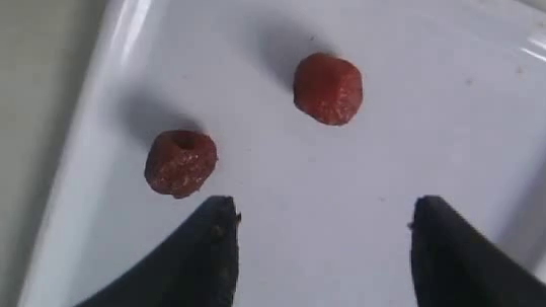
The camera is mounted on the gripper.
Question: Tell me how far the end effector's fingertips are from the white tray at (498, 110).
Answer: 0.092 m

